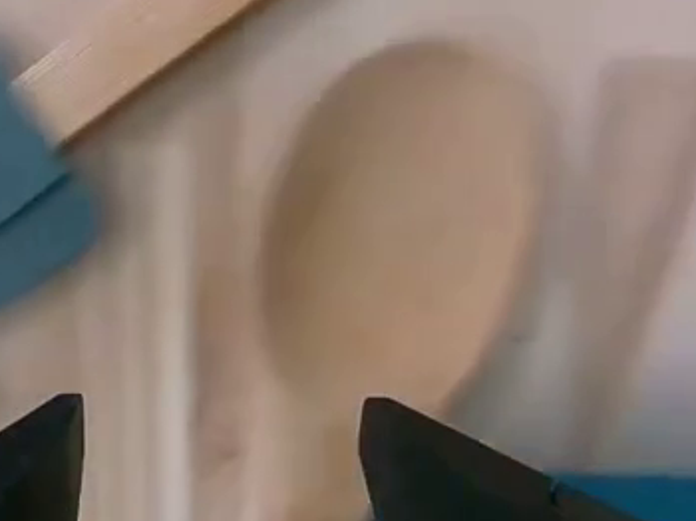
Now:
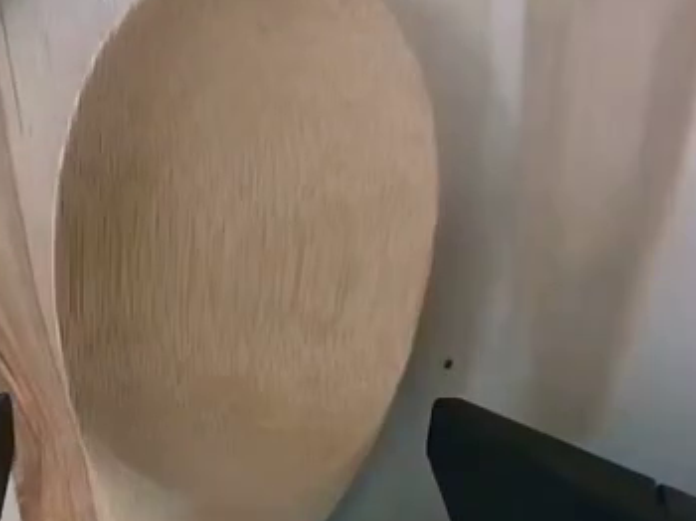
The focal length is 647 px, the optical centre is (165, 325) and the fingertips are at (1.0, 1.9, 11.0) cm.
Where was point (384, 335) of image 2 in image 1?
[480, 309]
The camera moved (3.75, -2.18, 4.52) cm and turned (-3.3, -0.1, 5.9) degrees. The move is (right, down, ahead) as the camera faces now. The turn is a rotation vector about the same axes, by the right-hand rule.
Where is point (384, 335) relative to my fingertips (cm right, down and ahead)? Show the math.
Same point in image 1: (480, 309)
Lens distortion: small
Corrected for the turn = (480, 309) rotated by (3.3, 0.1, -5.9) degrees = (478, 239)
Parallax in y = 239 - 335 = -96 px
Pixels from centre = 239 - 325 = -86 px
Depth = (focal length * move down - pixels from centre * move ahead) / parallax = (647 * (-2.18) - (-86) * 4.52) / (-96) = (-1410.46 - (-388.72)) / (-96) = -1021.74 / (-96) = 10.6 cm
Right of the camera = (x - centre x) * depth / focal length = (384 - 165) * 10.6 / 647 = 3.6 cm
Down from the camera = (y - centre y) * depth / focal length = (335 - 325) * 10.6 / 647 = 0.2 cm
Offset = (right, down, depth) - fingertips = (3.6, 0.2, 10.6) - (1.0, 1.9, 11.0) = (2.6, -1.7, -0.4) cm
Between the fingers? maybe
